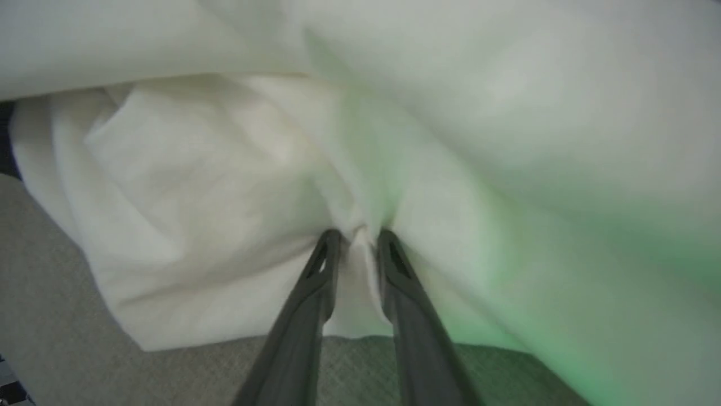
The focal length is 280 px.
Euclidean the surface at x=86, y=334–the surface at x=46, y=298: 0.024 m
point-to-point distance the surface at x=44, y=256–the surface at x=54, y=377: 0.048 m
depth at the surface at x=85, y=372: 0.100 m
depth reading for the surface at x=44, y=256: 0.108 m
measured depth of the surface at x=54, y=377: 0.101 m
